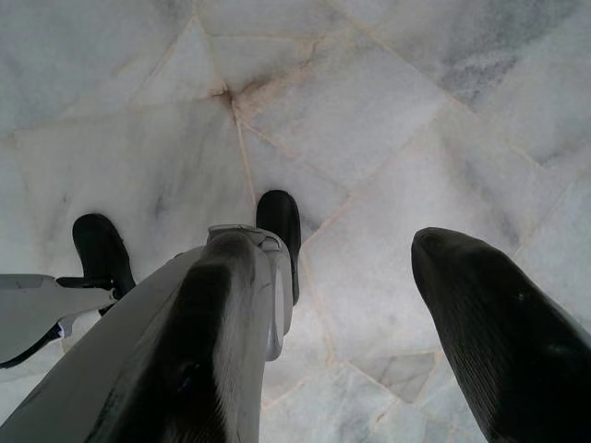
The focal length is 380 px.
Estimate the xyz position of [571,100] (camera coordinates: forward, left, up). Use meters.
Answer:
(0.636, -0.468, 0.200)

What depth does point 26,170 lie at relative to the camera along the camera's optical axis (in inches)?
24.93

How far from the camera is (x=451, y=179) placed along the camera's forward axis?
64.1 centimetres

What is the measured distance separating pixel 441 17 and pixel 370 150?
250 mm

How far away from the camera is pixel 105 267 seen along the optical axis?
0.610 m

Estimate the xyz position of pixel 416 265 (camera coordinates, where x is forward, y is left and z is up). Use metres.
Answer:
(0.103, -0.033, -0.013)

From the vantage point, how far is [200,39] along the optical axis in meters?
0.618

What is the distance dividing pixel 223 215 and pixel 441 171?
1.249 feet

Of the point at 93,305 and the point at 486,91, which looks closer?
the point at 93,305

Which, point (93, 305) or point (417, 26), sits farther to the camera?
point (417, 26)

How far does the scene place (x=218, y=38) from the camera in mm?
618

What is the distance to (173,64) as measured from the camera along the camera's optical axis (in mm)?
621

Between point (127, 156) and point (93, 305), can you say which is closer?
point (93, 305)

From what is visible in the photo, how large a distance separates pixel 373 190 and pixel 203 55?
364mm

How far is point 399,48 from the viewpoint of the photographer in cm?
62.3

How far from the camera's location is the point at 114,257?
0.620 meters

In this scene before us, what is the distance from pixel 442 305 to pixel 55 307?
568mm

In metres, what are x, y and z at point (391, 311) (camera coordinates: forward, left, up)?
(0.657, -0.166, -0.165)

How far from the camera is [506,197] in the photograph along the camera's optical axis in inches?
25.40

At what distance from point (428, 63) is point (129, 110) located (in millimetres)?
508

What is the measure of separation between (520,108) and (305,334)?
21.15 inches
